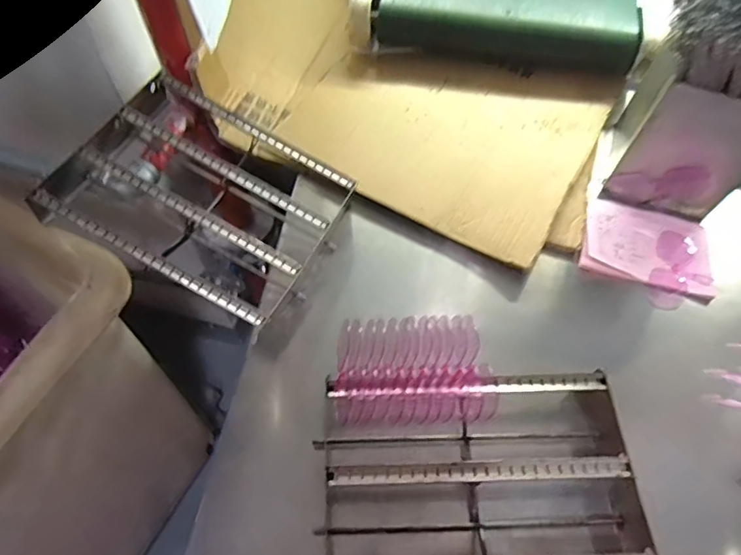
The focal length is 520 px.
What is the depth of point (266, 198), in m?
0.630
